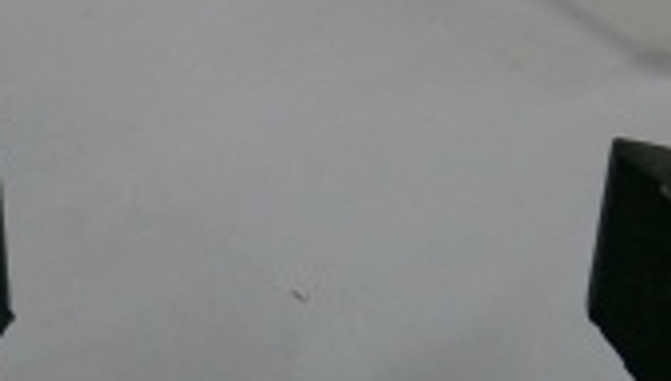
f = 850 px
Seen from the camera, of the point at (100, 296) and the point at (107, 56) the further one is the point at (107, 56).
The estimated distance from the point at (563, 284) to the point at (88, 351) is 10.6 cm.
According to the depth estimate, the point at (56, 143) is 22.4 cm from the camera.
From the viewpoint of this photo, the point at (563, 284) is 19.9 cm away.
